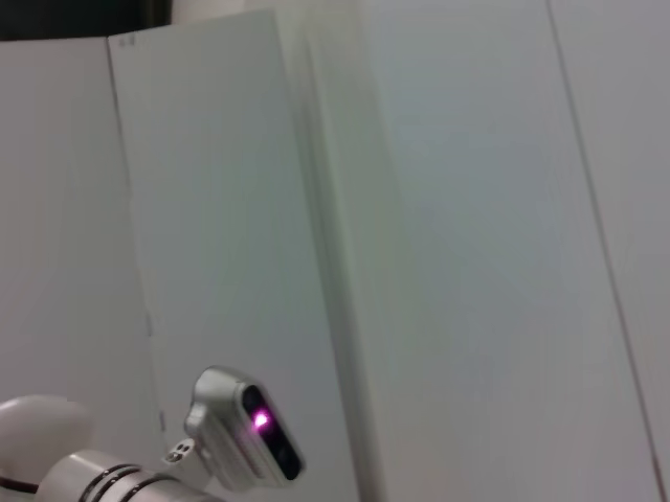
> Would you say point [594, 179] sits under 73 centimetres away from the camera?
yep
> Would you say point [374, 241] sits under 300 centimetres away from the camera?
yep
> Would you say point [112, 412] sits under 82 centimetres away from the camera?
nope
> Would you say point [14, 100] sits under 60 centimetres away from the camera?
nope
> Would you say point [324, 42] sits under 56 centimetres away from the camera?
nope
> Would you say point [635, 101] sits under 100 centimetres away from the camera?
yep
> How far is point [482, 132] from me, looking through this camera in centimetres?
69.9 centimetres
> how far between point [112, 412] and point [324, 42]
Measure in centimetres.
87.8 centimetres
